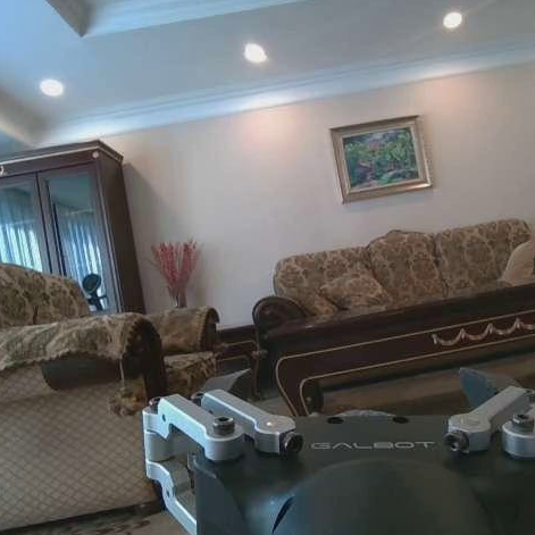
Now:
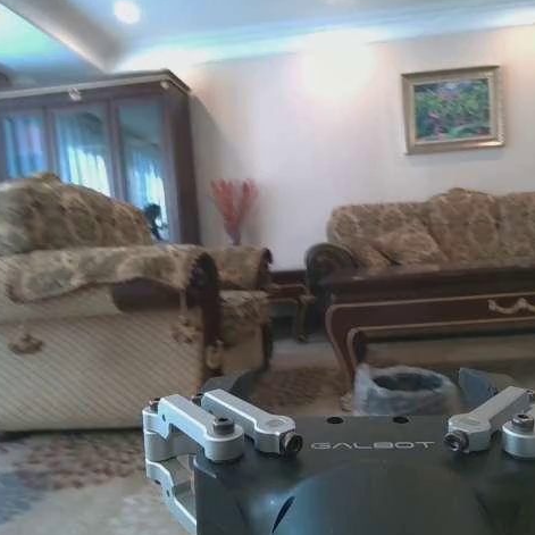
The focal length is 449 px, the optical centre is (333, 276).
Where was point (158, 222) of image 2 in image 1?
[99, 292]
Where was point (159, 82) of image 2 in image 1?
[89, 152]
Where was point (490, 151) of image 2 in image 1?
[420, 193]
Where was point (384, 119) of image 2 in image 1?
[318, 172]
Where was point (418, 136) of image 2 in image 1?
[352, 185]
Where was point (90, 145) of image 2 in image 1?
[19, 221]
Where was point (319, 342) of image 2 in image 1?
[274, 397]
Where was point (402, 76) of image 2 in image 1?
[331, 130]
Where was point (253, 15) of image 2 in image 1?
[182, 83]
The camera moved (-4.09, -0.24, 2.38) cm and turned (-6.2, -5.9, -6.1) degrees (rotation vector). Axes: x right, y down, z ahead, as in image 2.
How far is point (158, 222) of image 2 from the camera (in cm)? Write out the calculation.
In image 1: (99, 292)
Lens distortion: small
Corrected for the turn = (99, 292) rotated by (6.2, 5.9, 6.1) degrees = (156, 222)
Disparity in x = 156 − 158 = -2 px, too small to triangulate
Estimated depth ≈ 331.6 cm
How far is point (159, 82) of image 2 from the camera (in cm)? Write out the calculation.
In image 1: (89, 152)
Lens distortion: small
Corrected for the turn = (89, 152) rotated by (6.2, 5.9, 6.1) degrees = (154, 82)
Disparity in x = 154 − 159 = -5 px, too small to triangulate
Estimated depth ≈ 319.2 cm
